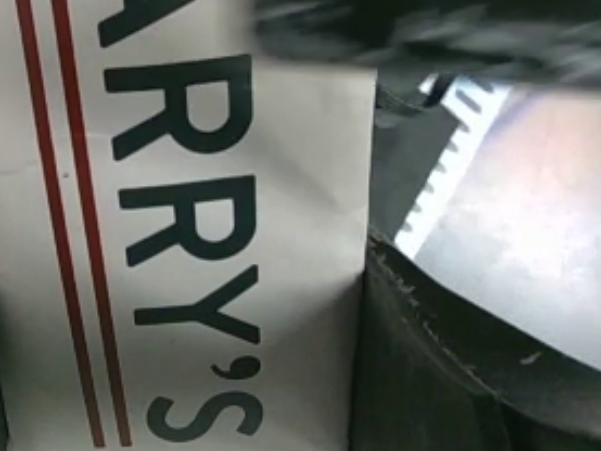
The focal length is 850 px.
camera to the surface at [11, 129] distance pls
Report lengths in millimetres. Return JSON. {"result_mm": 94}
how far behind the surface at [150, 168], depth-wise, is the surface at [287, 428]? Report lengths in millimetres. Return JSON. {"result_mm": 29}
Determine whether the surface at [168, 378] is positioned at a distance of less than 51 millimetres from the camera. Return JSON. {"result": false}
Find the distance between the surface at [152, 389] and the camera. Report lengths in millimetres. Return JSON. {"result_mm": 119}
How far is the surface at [454, 436] from where the picture was taken? Report lengths in millimetres. Return JSON. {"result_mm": 84}
